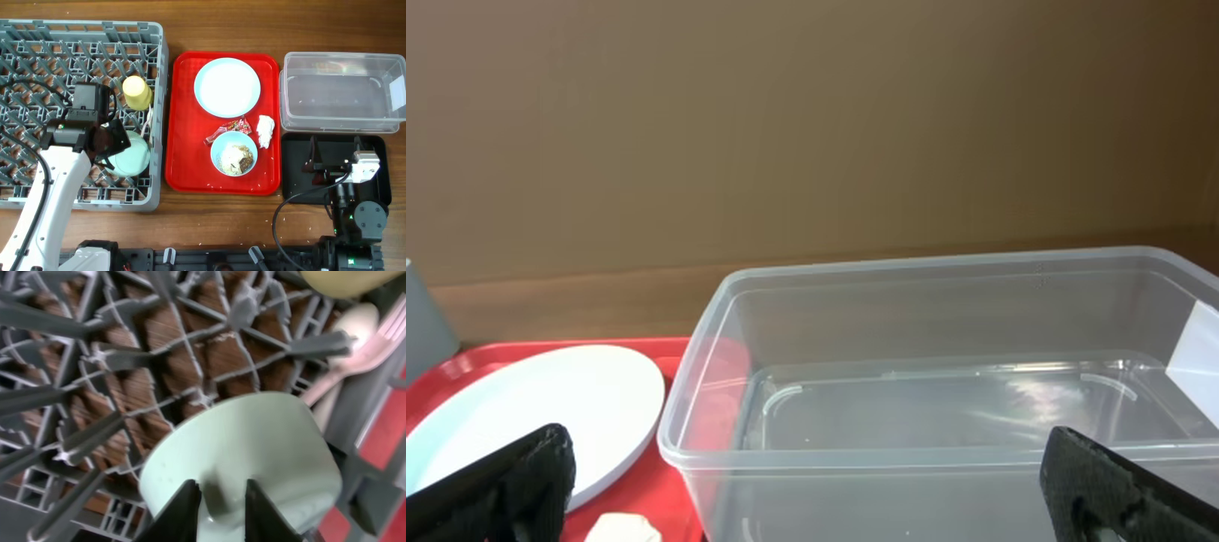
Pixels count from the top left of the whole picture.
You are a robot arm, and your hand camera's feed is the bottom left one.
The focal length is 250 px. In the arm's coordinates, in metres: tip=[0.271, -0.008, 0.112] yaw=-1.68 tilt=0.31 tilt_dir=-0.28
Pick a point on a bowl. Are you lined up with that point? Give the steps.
Bowl: at (244, 442)
Spot straight below the gripper: (219, 487)
Gap right in the image ≈ 0.011 m
Gap up in the image ≈ 0.016 m
Image right, in the arm's axes = (cos(yaw), sin(yaw)) = (cos(-1.68), sin(-1.68)) = (-0.109, -0.994)
Image up, in the arm's axes = (-sin(yaw), cos(yaw)) = (0.994, -0.109)
Move = gap right · image right + gap up · image up = 0.011 · (-0.109, -0.994) + 0.016 · (0.994, -0.109) = (0.015, -0.013) m
New position = tip + move = (0.271, -0.008) + (0.015, -0.013) = (0.286, -0.021) m
Length of the move = √(0.015² + (-0.013)²) = 0.01985 m
Lined up (within 0.02 m)? 0.01985 < 0.02, so yes
